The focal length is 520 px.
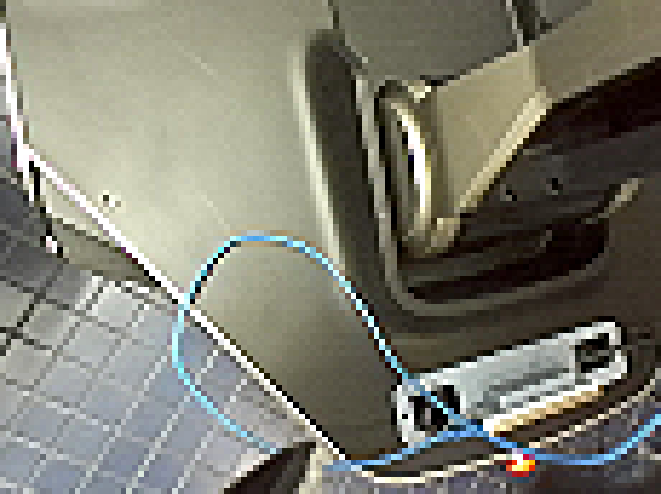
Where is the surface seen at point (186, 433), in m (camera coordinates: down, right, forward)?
(0.242, -0.184, 0.675)

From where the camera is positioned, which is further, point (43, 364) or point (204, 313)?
point (43, 364)

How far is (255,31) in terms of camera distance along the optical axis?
0.39 meters

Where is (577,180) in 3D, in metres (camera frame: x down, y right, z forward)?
(-0.032, 0.118, 0.237)

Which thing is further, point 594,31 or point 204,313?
point 204,313

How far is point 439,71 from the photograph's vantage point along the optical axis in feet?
1.46

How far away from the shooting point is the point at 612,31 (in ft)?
0.64

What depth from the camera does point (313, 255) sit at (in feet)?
1.22

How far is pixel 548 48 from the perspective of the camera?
0.739 ft

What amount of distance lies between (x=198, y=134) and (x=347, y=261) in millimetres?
137

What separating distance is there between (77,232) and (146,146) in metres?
0.08

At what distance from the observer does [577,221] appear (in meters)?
0.39

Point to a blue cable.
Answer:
(209, 255)

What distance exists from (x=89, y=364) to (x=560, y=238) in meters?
0.56

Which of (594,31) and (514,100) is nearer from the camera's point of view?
(594,31)

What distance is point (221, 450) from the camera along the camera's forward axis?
2.251 ft

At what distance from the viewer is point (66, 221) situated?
0.37m

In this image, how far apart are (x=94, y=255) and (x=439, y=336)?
27.5 centimetres
